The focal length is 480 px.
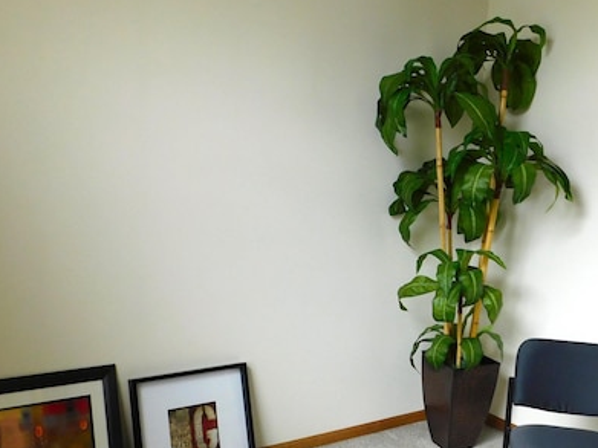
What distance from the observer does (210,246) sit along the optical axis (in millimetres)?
2488

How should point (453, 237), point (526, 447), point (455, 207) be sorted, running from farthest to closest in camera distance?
point (453, 237), point (455, 207), point (526, 447)

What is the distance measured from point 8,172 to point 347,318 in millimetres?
1769

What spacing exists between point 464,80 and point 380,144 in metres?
0.59

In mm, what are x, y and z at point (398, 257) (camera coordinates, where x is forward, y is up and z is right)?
(2929, -212, 623)

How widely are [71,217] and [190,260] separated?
21.1 inches

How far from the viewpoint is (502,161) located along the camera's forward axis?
93.8 inches

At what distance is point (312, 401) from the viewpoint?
271 cm

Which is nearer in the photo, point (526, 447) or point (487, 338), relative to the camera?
point (526, 447)

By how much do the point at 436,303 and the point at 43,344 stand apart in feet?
6.06

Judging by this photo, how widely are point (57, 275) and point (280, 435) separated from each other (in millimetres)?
1388

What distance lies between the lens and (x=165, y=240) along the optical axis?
2409 mm

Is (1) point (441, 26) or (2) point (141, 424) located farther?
(1) point (441, 26)

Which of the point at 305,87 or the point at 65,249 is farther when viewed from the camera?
the point at 305,87

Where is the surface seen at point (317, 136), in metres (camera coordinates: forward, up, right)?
(2.71, 0.47, 0.11)

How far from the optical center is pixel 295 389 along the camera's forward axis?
267 cm

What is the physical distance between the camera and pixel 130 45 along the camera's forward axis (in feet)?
7.71

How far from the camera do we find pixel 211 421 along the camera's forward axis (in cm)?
242

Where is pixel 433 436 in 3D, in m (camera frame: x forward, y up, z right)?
(2.70, -1.26, 0.80)

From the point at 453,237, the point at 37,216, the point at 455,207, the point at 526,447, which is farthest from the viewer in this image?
the point at 453,237

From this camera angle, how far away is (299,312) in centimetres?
268

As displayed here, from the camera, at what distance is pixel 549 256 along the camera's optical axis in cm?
264

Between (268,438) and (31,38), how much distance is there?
7.11ft
